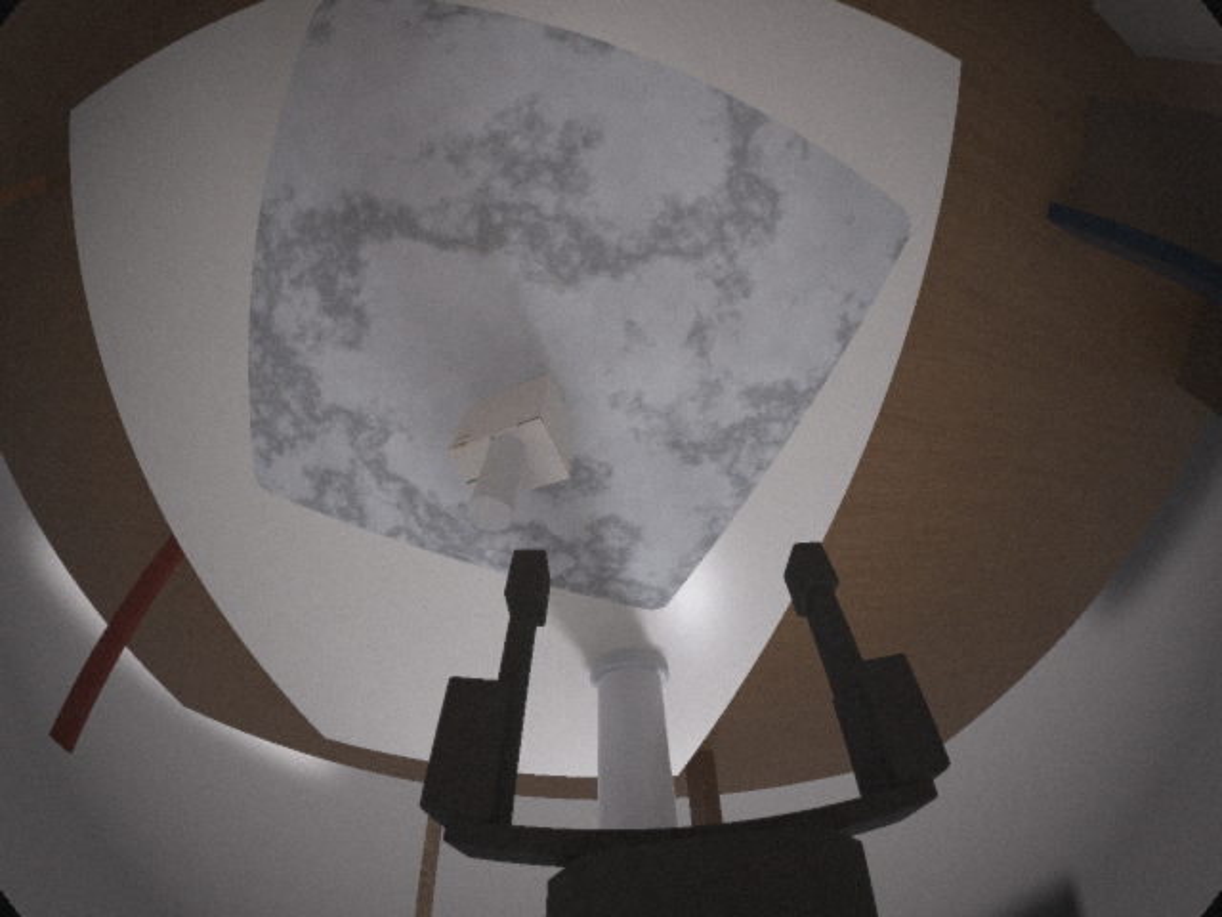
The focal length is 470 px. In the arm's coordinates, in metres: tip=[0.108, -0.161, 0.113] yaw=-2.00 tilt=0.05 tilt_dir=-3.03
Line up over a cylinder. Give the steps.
Cylinder: at (497, 484)
Going straight down, the gripper lands at: (634, 354)
Gap right in the picture: about -0.071 m
Gap up in the picture: about -0.019 m
Picture right, in the arm's axes = (cos(yaw), sin(yaw)) = (cos(-2.00), sin(-2.00)) = (-0.416, -0.909)
Picture up, in the arm's axes = (-sin(yaw), cos(yaw)) = (0.909, -0.416)
Move = gap right * picture right + gap up * picture up = -0.071 * (-0.416, -0.909) + (-0.019) * (0.909, -0.416) = (0.012, 0.072) m
New position = tip + move = (0.108, -0.161) + (0.012, 0.072) = (0.120, -0.089) m
Length of the move = sqrt(0.012^2 + 0.072^2) = 0.073 m
Lined up before the move (within 0.02 m)? 0.073 >= 0.02, so no
